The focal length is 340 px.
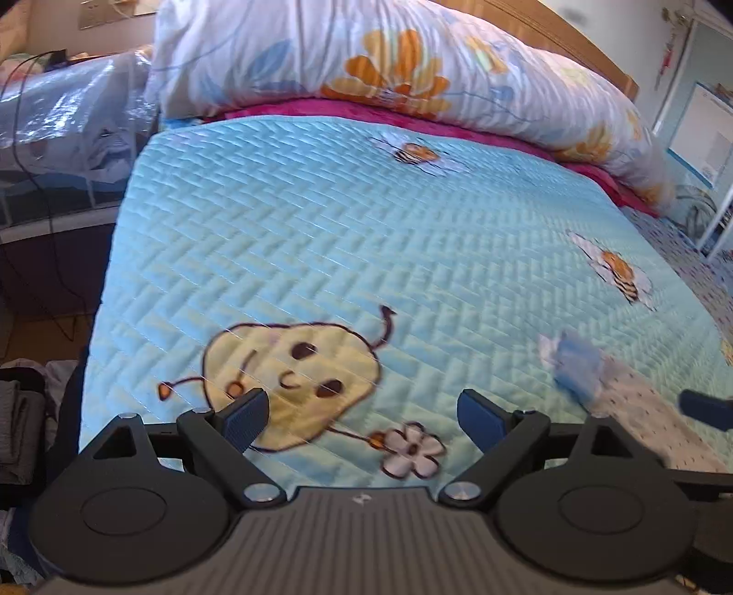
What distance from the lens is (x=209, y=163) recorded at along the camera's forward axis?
31.2cm

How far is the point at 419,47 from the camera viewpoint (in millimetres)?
378

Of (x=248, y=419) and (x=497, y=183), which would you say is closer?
(x=248, y=419)

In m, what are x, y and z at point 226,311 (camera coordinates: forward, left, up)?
(0.196, 0.081, 0.000)

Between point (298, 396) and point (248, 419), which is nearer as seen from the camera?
point (248, 419)

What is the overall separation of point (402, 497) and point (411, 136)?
1.698 feet

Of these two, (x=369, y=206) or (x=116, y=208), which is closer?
(x=369, y=206)

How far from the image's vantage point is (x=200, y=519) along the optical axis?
0.050m

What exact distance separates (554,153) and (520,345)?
0.629 meters

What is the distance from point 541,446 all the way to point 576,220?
0.527m

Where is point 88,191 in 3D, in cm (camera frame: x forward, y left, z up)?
(51.8, 57.5, 25.3)

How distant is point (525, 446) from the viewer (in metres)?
0.077

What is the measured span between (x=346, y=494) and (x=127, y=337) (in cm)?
18.0

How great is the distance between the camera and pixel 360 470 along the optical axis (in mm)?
153

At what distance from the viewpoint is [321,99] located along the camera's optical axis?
42.1 cm

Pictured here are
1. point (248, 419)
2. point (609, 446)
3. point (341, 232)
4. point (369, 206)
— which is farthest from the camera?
point (369, 206)

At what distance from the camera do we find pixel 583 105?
20.56 inches

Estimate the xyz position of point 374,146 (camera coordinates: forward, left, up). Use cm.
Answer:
(42.2, -1.9, 22.1)

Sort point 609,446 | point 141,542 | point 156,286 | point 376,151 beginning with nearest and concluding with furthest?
point 141,542
point 609,446
point 156,286
point 376,151

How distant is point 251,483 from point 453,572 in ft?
0.149

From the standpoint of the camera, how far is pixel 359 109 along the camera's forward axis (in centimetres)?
44.4

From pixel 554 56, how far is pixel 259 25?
72.5 centimetres

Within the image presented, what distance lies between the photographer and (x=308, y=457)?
152 mm
